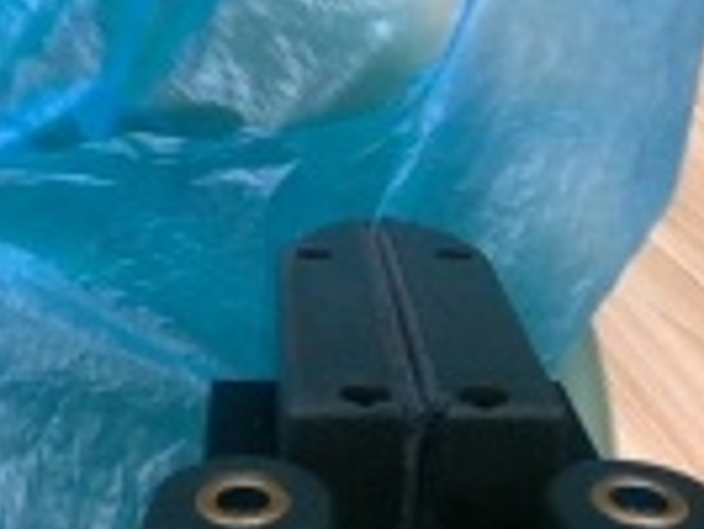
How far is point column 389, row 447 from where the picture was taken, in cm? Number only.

8.1

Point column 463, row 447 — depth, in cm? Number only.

8.1

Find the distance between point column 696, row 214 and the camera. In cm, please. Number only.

43.1

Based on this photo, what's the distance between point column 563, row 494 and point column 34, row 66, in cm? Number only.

15.8

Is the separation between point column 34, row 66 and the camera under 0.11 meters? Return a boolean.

false

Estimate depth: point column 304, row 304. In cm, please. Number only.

10.1

